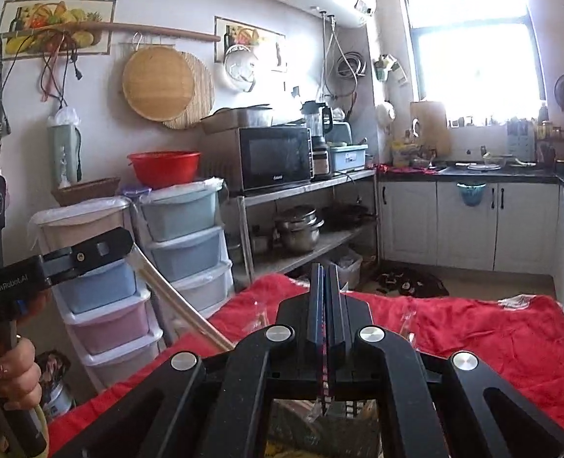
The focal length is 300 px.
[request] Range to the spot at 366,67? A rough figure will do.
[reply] 204 centimetres
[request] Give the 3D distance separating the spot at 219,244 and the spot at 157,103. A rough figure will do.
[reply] 68 centimetres
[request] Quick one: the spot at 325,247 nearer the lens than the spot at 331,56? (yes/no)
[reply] yes
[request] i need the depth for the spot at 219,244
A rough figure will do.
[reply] 119 centimetres
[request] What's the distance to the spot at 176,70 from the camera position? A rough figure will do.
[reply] 122 centimetres
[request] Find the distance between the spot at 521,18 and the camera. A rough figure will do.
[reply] 135 centimetres
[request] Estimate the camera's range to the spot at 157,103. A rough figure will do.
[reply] 117 centimetres
